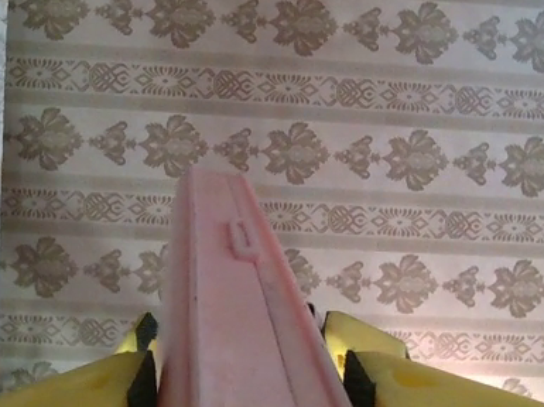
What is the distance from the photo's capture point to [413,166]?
62.7 cm

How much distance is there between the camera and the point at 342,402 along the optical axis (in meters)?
0.084

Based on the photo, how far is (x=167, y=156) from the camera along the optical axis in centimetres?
59.7

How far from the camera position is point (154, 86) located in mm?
587

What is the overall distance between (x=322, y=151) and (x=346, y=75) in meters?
0.088

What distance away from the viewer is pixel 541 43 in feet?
2.055

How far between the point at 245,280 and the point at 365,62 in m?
0.530

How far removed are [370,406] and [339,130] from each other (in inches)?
21.63

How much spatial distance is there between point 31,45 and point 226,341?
569mm

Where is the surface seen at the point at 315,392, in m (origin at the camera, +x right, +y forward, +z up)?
(0.007, 0.085, -0.029)

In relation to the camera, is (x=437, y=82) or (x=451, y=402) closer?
(x=451, y=402)

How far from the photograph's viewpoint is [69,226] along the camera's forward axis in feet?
1.949

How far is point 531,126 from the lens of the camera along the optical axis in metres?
0.636

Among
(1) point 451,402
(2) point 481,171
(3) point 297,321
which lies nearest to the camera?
(1) point 451,402

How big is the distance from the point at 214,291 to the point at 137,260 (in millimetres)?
516

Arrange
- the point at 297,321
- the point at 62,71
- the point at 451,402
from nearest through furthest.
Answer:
the point at 451,402
the point at 297,321
the point at 62,71

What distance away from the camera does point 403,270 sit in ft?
2.101

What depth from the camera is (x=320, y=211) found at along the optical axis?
0.622 m

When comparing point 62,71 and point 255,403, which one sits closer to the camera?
point 255,403

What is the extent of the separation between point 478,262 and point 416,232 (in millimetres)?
82

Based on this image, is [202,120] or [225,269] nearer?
[225,269]

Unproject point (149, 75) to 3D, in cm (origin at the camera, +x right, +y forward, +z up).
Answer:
(-13.4, 58.5, 13.9)

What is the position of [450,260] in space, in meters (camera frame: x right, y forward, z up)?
(0.203, 0.645, -0.065)
